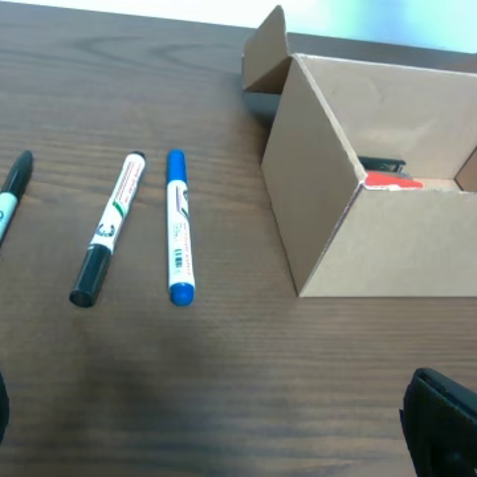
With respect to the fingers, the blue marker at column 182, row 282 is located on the left.
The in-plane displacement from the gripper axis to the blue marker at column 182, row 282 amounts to 11 millimeters to the left and 64 millimeters down.
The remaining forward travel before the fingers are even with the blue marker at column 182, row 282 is 148 millimeters.
